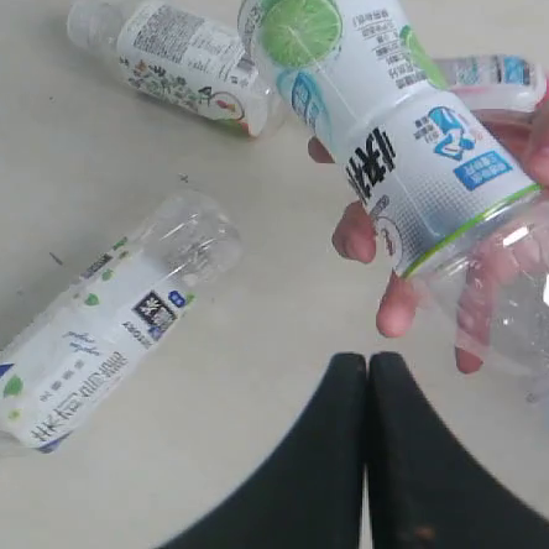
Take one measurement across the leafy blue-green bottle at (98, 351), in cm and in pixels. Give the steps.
Real size ≈ 6.1 cm
Edge pixels: (53, 303), (124, 378)
Size in the image = √((124 − 53)² + (378 − 303)²) = 103 px
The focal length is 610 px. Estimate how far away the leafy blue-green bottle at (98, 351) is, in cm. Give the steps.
Depth = focal length × real size / size in the image = 610 × 6.1 / 103 = 36.1 cm
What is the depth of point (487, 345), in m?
0.19
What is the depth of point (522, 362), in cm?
19.4
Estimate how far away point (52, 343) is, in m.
0.34
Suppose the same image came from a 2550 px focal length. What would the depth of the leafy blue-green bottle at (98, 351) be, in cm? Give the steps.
Depth = focal length × real size / size in the image = 2550 × 6.1 / 103 = 151.0 cm
